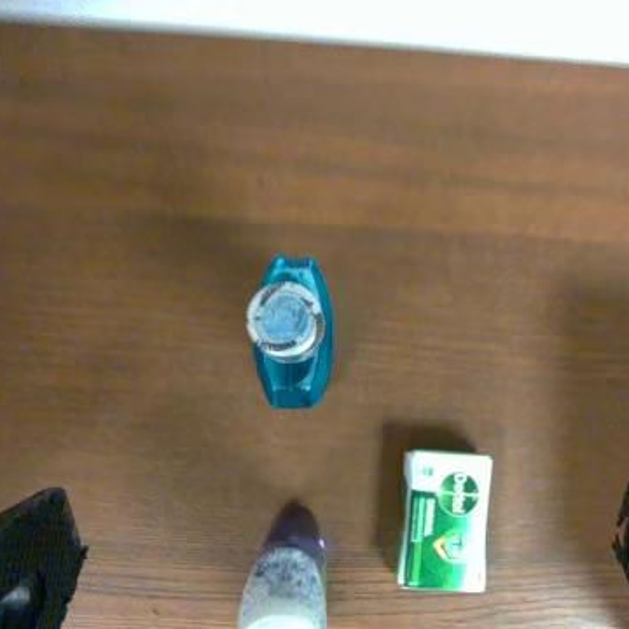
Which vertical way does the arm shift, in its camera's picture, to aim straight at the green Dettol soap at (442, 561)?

down

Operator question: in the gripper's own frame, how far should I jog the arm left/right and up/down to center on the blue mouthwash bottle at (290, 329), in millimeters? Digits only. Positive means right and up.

(-27, -36)

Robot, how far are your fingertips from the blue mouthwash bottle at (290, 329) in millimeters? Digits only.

144

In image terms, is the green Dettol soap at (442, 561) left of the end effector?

No.

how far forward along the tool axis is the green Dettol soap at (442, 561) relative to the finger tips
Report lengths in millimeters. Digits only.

187

